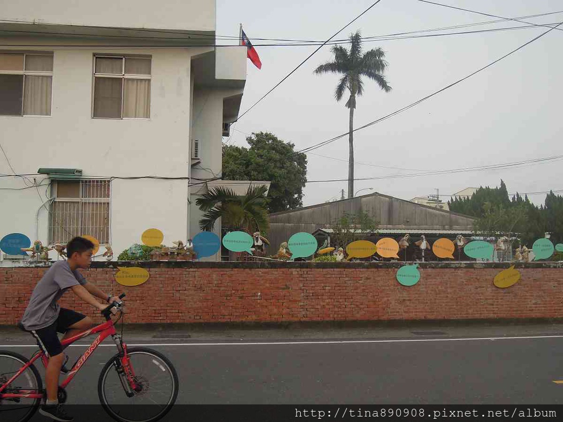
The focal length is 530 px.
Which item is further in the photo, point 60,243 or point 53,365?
point 60,243

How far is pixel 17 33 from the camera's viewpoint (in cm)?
1391

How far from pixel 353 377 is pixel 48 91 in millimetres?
11503

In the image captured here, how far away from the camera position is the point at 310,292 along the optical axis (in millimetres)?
12156

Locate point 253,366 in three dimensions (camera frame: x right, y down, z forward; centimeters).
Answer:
(-41, 228, 784)

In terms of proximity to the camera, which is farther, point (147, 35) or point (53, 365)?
point (147, 35)

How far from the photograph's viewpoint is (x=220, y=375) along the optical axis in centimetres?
725

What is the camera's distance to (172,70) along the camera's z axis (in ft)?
47.7

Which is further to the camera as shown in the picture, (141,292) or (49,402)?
(141,292)

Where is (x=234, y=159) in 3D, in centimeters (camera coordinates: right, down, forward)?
(-322, -356, 3659)

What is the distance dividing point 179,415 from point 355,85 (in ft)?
115

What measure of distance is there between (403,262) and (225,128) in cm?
1402

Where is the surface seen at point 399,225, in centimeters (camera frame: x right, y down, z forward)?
(701, 86, 3159)

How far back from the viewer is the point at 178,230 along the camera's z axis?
1423 cm

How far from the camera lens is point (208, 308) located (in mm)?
11742

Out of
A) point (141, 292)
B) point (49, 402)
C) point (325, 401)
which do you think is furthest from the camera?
point (141, 292)

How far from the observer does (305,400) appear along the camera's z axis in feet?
20.0

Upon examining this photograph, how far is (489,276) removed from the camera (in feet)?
42.8

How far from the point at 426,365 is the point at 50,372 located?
5.28 meters

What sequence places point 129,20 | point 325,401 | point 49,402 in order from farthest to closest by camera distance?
point 129,20 > point 325,401 > point 49,402

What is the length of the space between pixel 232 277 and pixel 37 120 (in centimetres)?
693

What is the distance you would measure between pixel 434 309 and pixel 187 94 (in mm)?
8479

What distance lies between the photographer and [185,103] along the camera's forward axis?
1451 cm
